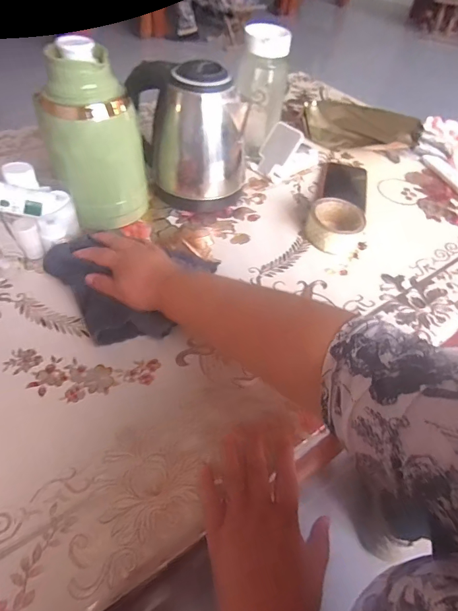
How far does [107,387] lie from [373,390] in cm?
27.9

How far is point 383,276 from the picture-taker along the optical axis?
0.575 metres

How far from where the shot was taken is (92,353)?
44.2 centimetres

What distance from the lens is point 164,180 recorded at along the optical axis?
61.6 centimetres

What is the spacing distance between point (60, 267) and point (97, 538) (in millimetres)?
310

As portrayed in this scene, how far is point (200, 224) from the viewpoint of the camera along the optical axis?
0.613 meters

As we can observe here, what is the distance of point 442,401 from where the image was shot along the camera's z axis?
223mm

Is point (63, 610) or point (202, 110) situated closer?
point (63, 610)

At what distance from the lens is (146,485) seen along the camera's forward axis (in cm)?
35.7

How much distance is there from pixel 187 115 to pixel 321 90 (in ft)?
2.077

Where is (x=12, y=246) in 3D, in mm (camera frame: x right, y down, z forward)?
(-278, -76, 495)

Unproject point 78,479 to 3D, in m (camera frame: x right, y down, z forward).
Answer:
(-0.139, 0.161, 0.357)

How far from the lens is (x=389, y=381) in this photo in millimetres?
256

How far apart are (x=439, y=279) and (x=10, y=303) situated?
60.1 cm

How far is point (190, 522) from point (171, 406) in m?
0.112

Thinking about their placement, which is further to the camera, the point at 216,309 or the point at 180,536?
the point at 216,309

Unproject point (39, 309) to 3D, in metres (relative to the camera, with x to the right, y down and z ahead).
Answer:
(-0.235, 0.004, 0.477)

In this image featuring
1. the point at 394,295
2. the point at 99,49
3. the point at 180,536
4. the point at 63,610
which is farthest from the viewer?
the point at 394,295

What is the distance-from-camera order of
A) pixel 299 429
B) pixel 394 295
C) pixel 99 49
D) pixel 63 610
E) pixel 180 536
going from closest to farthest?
1. pixel 63 610
2. pixel 180 536
3. pixel 299 429
4. pixel 99 49
5. pixel 394 295

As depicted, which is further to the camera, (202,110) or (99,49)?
(202,110)

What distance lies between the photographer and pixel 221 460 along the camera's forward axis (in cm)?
37.4

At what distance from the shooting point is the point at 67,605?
29.6 cm

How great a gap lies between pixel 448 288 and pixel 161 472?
47.6 centimetres
